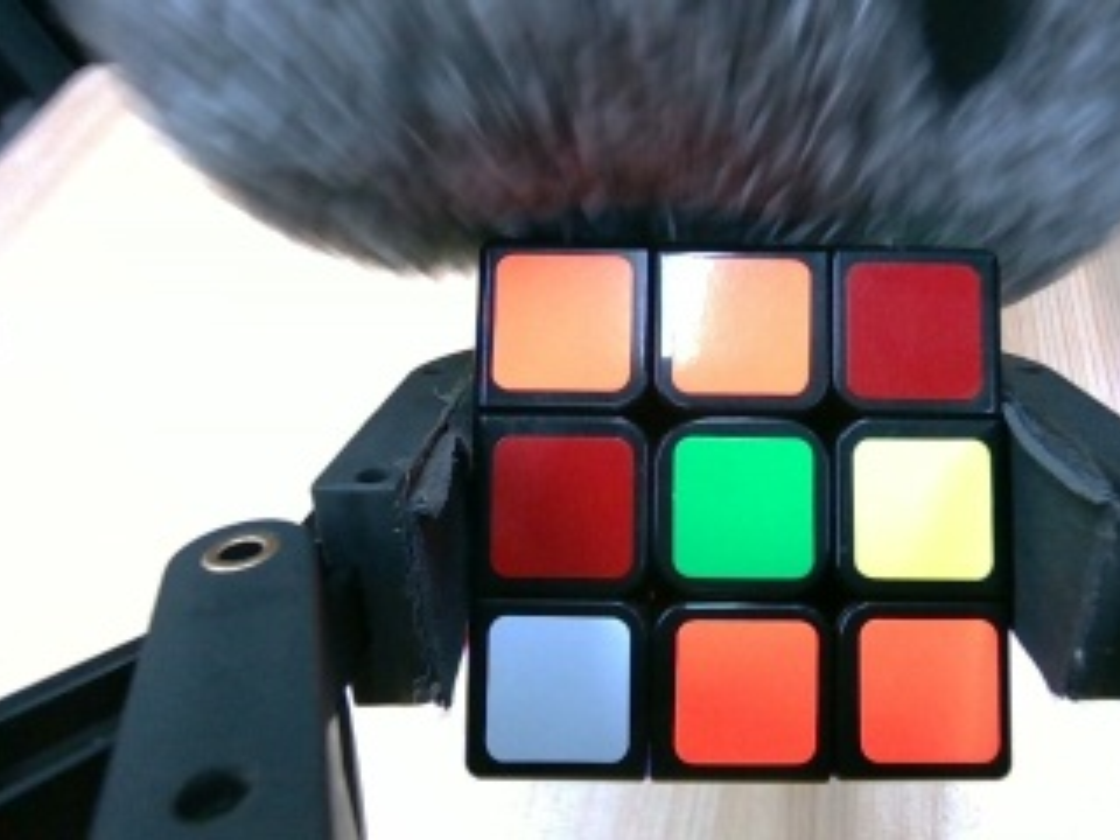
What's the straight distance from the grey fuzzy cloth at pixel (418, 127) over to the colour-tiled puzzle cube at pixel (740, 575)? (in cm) about 6.6 cm
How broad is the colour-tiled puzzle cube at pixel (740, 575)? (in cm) about 6.1 cm
